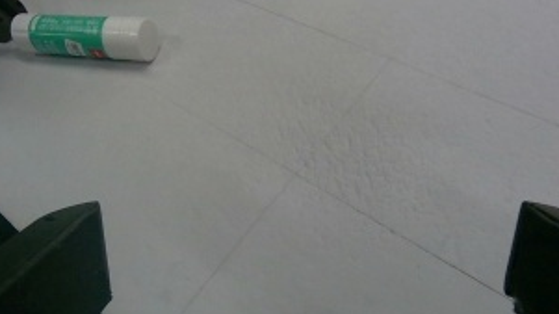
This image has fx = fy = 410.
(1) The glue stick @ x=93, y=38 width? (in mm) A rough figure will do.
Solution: Width-wise, the glue stick @ x=93, y=38 comes in at 24 mm.
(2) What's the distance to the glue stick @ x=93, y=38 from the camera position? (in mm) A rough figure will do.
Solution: By my estimate, the glue stick @ x=93, y=38 is 251 mm from the camera.
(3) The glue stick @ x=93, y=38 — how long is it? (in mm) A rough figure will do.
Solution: The estimate for the length of the glue stick @ x=93, y=38 is 99 mm.
